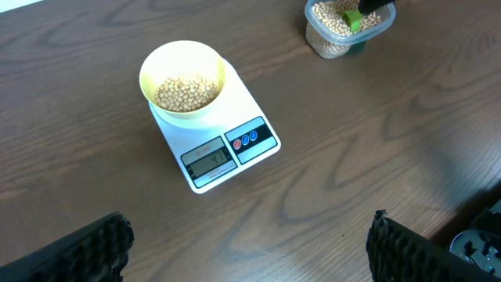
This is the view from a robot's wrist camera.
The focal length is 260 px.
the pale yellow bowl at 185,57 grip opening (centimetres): 11.6
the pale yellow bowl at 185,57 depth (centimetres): 38.2
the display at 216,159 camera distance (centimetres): 37.3
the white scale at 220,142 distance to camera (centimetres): 38.1
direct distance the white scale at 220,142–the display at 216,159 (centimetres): 2.7
